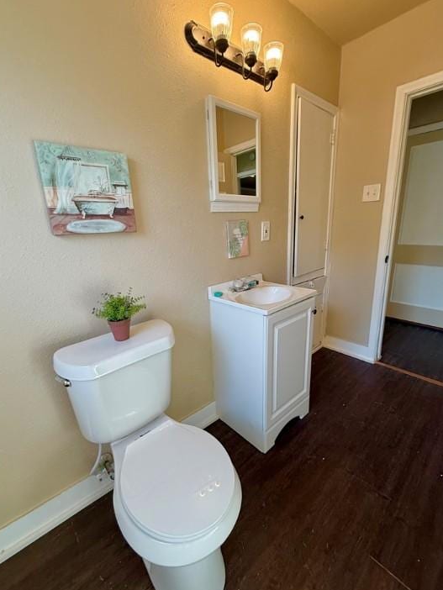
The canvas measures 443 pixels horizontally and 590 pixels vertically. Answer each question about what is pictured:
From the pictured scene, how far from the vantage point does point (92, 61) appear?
95 centimetres

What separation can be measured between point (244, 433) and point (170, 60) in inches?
75.9

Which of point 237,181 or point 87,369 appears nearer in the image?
point 87,369

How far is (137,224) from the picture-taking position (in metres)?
1.14

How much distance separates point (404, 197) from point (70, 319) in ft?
10.8

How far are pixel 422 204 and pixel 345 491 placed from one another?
9.11ft

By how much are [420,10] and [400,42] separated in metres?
0.15

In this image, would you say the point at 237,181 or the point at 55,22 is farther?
the point at 237,181

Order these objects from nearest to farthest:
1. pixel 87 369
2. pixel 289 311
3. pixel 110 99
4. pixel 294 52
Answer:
pixel 87 369, pixel 110 99, pixel 289 311, pixel 294 52

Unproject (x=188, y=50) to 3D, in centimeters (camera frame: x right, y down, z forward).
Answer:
(-15, -114, 119)

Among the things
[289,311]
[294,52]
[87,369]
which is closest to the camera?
[87,369]

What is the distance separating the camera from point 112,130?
102 centimetres

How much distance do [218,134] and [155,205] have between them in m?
0.53

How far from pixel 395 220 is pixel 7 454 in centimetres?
263

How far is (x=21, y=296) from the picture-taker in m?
0.91

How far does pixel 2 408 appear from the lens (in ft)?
3.06

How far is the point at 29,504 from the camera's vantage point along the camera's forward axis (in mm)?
1050

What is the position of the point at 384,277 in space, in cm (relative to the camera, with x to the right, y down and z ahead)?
(130, -14, 204)

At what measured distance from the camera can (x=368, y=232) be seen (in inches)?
81.4

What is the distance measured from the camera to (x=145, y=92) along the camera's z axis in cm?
109

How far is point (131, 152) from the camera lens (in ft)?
3.56

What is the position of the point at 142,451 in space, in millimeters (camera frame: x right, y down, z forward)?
(-284, 564, 925)
